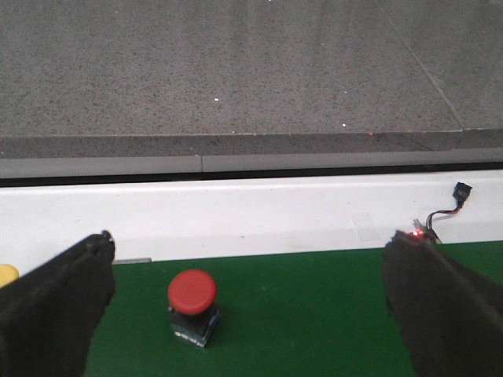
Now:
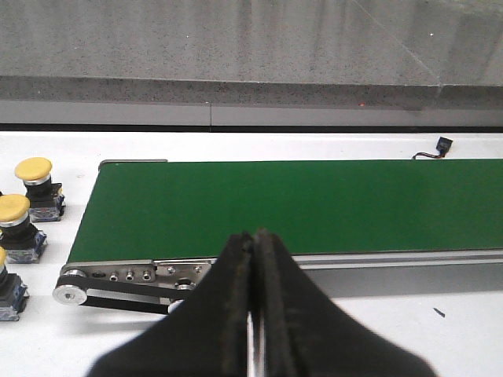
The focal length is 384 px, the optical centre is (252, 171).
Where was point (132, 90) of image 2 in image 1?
[110, 147]
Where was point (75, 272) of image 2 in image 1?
out of view
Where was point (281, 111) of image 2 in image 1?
[281, 158]
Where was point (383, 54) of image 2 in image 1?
[397, 80]
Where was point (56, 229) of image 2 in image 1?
hidden
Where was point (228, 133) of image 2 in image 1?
[222, 182]
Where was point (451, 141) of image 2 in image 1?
[470, 188]
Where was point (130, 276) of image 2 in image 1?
out of view
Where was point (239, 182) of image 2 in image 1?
[233, 291]
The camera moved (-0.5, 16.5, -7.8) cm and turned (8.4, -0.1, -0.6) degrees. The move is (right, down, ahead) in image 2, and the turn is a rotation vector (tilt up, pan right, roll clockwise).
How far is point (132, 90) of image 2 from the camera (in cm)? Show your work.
Same point in image 1: (110, 147)
Lens distortion: small
Without the rotation = (110, 147) rotated by (-8.4, 0.1, 0.6) degrees = (111, 202)
Parallax in y = 202 - 90 = 112 px
Pixels from centre = 202 - 171 = 31 px
Depth = (focal length * move down - pixels from centre * move ahead) / parallax = (384 * 16.5 - 31 * (-7.8)) / 112 = (6336 - (-241.8)) / 112 = 6577.8 / 112 = 58.7 cm
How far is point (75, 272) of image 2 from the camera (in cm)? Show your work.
Same point in image 1: out of view, so can't triangulate
Depth by eye ~ 33.8 cm
